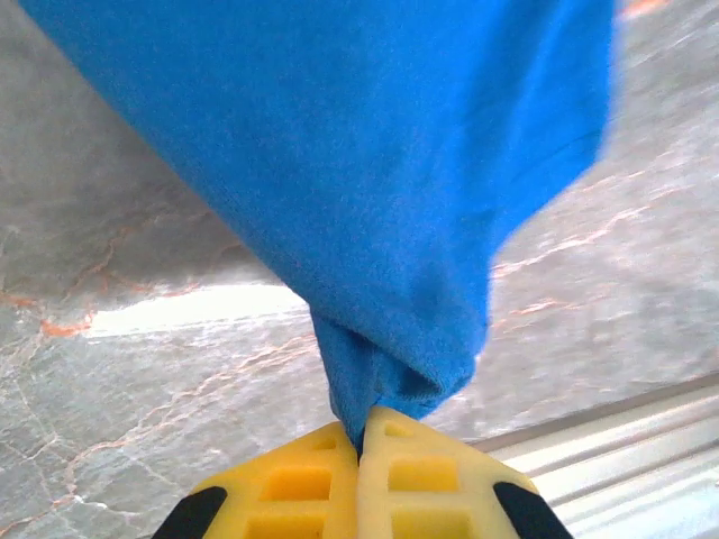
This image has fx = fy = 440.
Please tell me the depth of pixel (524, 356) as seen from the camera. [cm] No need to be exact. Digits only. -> 20
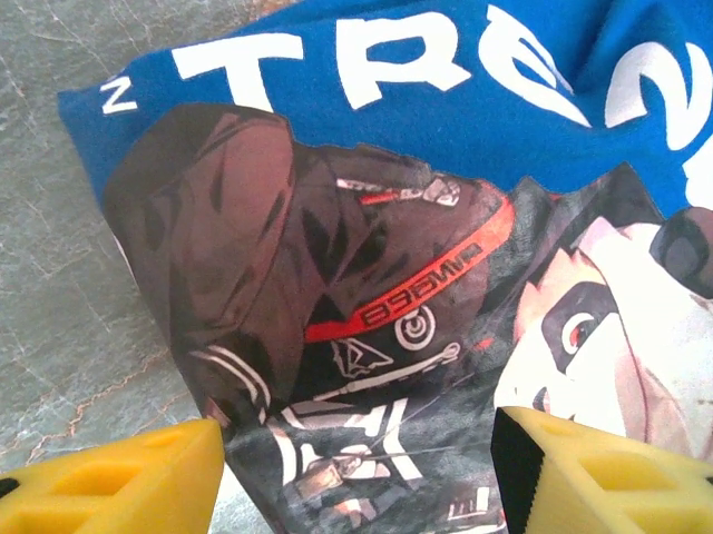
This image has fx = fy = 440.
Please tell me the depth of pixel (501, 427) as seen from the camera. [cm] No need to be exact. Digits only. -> 9
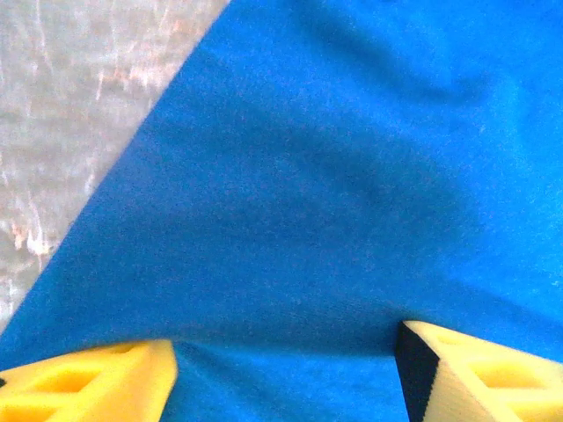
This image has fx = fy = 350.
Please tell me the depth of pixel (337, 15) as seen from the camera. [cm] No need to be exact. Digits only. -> 9
